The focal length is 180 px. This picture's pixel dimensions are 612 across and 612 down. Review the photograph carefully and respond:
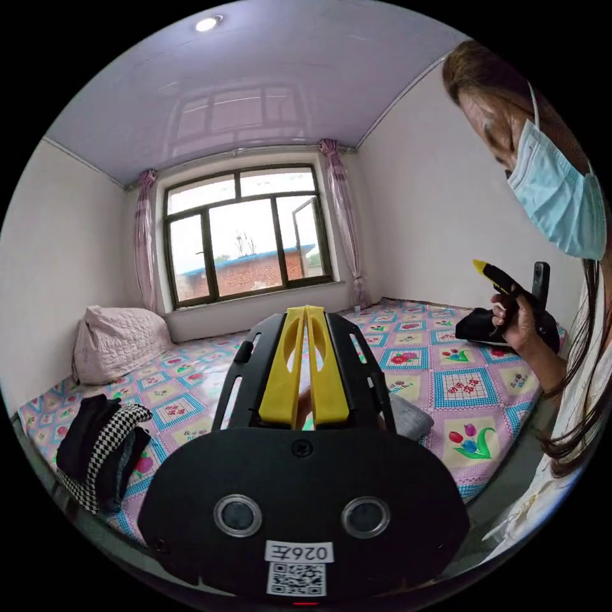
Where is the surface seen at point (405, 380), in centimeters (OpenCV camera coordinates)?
(42.5, 30.9, 70.0)

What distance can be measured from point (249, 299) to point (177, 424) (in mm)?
1565

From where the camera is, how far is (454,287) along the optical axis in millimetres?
1262

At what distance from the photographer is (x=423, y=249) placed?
145.9 centimetres

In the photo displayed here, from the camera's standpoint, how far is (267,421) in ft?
0.20

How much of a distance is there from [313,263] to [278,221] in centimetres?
69.1

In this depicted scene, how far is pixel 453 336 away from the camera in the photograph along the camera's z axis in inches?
37.34

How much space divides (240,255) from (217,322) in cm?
81.4

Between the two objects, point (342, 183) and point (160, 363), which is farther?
point (342, 183)

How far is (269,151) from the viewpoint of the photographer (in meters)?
1.69

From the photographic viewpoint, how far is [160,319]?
1508 mm

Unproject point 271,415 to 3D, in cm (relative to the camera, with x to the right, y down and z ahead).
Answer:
(-1.5, 4.0, 6.2)

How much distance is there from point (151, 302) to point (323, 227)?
219.8 cm

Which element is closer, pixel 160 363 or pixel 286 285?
pixel 160 363

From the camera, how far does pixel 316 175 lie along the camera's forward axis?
1974mm

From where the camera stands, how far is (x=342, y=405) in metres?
0.07

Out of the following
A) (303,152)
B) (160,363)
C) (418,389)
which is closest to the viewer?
(418,389)

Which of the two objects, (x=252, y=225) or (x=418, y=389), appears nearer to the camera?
(x=418, y=389)

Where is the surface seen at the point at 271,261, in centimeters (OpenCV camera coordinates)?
(-46.0, -59.6, 208.5)

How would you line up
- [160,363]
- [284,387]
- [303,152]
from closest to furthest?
[284,387]
[160,363]
[303,152]

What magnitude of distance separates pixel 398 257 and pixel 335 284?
2.625ft

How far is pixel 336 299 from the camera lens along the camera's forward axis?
7.108 ft

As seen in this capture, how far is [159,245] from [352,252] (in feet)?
7.53
